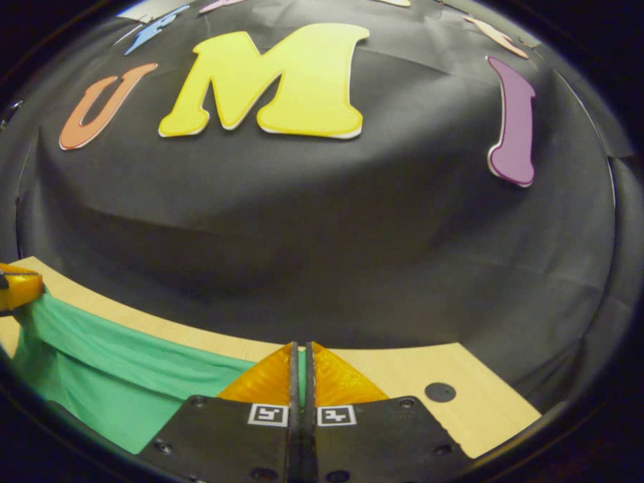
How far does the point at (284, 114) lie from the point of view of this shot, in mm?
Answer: 267
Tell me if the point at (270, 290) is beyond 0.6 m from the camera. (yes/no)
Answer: no
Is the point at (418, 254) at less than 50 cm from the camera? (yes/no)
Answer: yes
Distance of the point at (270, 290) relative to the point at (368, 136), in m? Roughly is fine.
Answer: 0.29
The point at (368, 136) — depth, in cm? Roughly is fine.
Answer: 27
